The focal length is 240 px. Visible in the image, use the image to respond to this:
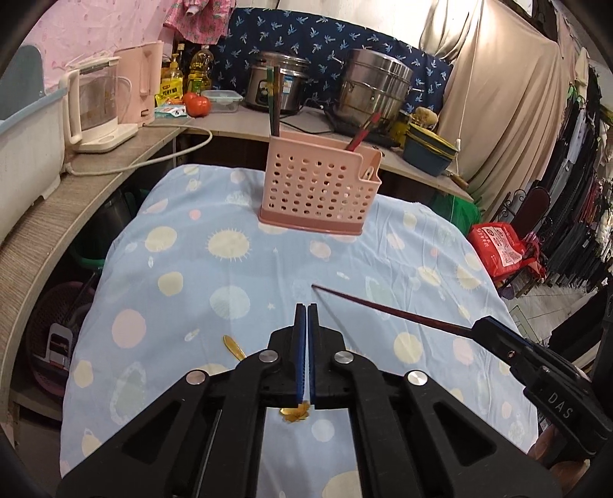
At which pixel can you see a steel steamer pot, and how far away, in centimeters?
(375, 92), 68.8 centimeters

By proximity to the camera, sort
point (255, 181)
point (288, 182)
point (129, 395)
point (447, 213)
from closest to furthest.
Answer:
point (129, 395) → point (288, 182) → point (255, 181) → point (447, 213)

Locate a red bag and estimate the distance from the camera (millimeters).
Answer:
[502,249], 854 millimeters

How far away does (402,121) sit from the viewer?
0.91 meters

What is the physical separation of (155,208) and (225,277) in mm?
187

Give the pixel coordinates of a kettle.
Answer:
[99,111]

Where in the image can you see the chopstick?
[383,306]

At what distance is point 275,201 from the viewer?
0.36 metres

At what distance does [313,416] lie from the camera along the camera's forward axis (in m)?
0.19

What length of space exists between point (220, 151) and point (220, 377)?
0.81 metres

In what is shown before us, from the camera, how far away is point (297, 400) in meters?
0.07

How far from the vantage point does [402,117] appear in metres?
0.90

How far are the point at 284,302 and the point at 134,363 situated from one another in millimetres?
193

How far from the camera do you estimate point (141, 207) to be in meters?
0.34

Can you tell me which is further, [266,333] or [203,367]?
[266,333]

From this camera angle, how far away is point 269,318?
0.26 m

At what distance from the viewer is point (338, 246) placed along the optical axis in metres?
0.38

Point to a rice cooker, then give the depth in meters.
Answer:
(291, 95), 0.799 meters

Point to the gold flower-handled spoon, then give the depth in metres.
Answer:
(234, 346), 0.226 metres

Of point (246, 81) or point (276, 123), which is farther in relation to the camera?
point (246, 81)

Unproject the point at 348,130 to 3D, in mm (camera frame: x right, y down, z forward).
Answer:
(155, -446, 800)

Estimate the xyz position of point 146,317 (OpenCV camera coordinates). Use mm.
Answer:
(-182, 78, 214)

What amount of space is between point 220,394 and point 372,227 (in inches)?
16.65
